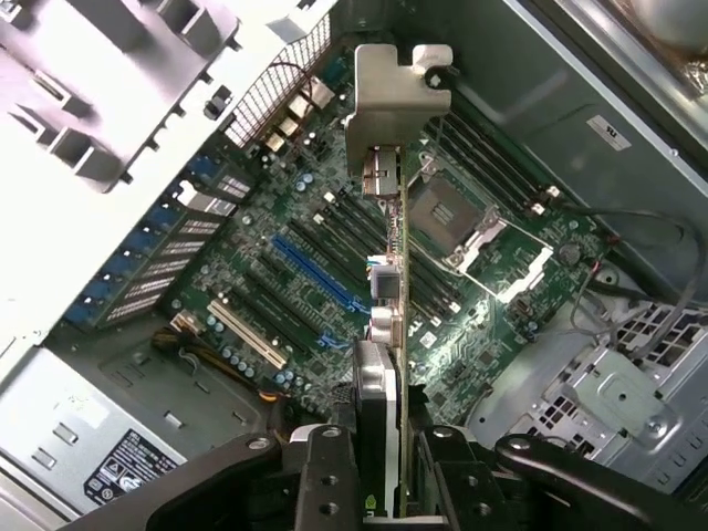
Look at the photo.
Query: Estimate the distance from the camera to the motherboard near [277, 256]. [mm]
Result: Its depth is about 393 mm.
Query: How far back from the lens is the spot at [99, 490]? [mm]
Result: Close to 257 mm.
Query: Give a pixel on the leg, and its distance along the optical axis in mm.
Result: I can't answer that: there isn't a leg in the photo.
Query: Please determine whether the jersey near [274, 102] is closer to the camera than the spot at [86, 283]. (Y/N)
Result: No jersey in view, so I can't say.
